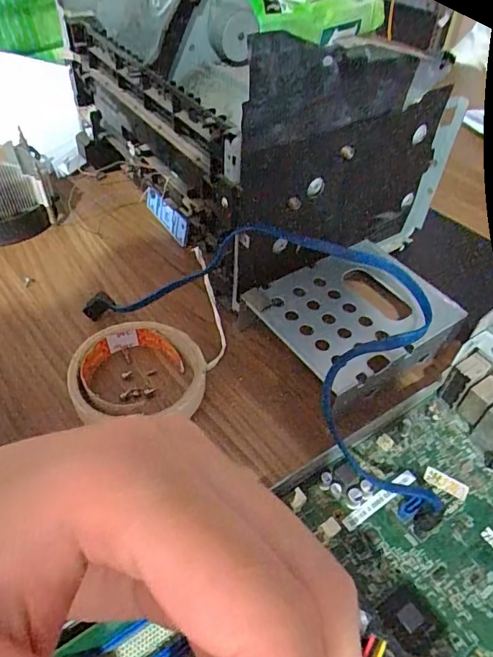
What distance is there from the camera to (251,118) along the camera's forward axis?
0.272 meters

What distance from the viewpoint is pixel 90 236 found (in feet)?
1.473

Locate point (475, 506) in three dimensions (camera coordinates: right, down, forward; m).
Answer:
(0.134, 0.104, 0.278)

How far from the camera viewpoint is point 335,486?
27.4 centimetres

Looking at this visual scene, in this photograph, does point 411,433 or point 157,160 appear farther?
point 157,160

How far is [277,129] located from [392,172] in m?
0.133

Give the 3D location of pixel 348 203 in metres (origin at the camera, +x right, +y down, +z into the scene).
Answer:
(0.079, -0.096, 0.367)

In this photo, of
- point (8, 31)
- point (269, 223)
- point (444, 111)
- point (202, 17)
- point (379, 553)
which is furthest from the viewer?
point (8, 31)

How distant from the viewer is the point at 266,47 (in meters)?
0.263

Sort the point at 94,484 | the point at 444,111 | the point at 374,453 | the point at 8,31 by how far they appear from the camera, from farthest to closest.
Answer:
the point at 8,31
the point at 444,111
the point at 374,453
the point at 94,484

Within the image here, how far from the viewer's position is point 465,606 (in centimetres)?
24.2

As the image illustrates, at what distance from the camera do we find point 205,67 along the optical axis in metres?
0.534

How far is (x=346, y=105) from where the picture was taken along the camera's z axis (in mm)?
311

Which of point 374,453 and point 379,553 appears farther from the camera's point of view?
point 374,453

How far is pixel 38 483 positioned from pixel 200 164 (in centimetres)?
29.7

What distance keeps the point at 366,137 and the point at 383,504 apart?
244 mm

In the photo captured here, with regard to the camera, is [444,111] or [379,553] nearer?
[379,553]

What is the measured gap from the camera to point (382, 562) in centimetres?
25.4

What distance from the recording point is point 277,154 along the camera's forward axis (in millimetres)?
300

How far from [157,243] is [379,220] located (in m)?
0.200

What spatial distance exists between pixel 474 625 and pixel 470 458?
95 mm

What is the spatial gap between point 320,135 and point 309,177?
2.8 cm

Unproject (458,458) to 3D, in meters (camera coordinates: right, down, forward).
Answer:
(0.133, 0.081, 0.299)
